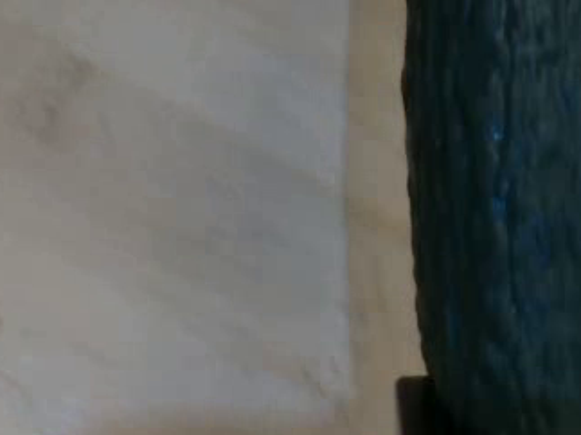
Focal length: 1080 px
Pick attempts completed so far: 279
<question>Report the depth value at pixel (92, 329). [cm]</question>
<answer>roughly 27.8 cm</answer>
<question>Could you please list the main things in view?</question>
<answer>A dark textured object and a pale, marbled surface</answer>
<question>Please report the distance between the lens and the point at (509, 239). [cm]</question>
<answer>roughly 15.5 cm</answer>
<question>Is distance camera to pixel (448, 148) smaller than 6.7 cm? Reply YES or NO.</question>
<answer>NO</answer>
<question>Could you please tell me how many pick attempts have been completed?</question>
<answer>279 pick attempts</answer>
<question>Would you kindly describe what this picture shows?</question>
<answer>It is a blurry close-up of a pale, faintly streaked surface with a beige strip along it, next to a dark, rough-textured object filling the right side.</answer>
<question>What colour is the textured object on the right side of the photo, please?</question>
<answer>It is a very dark blue-green, almost black.</answer>
